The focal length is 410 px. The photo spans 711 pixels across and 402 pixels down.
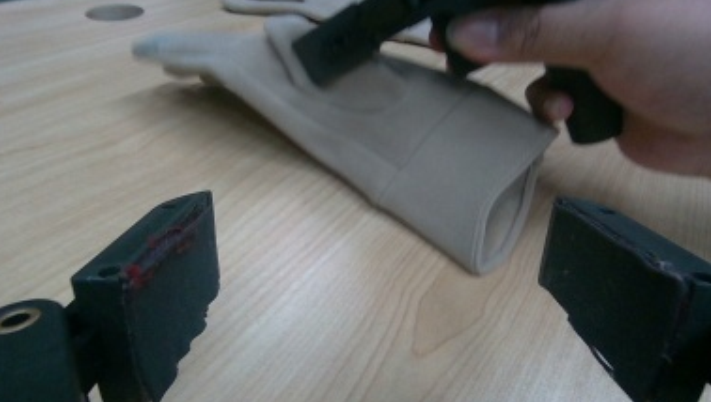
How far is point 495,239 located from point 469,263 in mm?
19

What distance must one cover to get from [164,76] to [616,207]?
29.6 cm

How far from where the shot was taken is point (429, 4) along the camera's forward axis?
14.7 cm

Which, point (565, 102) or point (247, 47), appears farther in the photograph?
point (247, 47)

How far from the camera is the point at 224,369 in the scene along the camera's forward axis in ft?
0.436

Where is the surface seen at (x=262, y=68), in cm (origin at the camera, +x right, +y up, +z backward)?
(-5.0, 7.1, -21.5)

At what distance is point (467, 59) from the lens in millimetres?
173

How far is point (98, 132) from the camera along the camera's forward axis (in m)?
0.225

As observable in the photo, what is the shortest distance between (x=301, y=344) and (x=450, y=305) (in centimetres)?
6.0

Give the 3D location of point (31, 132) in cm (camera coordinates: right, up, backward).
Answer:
(-18.2, 3.9, -22.0)

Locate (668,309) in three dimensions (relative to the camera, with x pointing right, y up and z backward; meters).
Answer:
(0.051, -0.018, -0.068)

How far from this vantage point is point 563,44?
155 mm

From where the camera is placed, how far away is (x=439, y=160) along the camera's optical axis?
185mm

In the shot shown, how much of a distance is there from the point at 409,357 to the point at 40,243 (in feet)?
0.512

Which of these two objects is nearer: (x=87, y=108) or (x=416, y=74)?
(x=416, y=74)

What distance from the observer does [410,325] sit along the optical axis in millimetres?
152

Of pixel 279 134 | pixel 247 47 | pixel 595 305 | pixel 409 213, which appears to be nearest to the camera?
pixel 595 305

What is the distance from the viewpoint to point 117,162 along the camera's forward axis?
0.207 metres

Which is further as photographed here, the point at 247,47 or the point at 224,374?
the point at 247,47

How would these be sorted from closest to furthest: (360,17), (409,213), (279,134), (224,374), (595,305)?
(595,305), (224,374), (360,17), (409,213), (279,134)

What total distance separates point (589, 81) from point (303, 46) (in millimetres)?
124

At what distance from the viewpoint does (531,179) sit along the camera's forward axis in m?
0.189
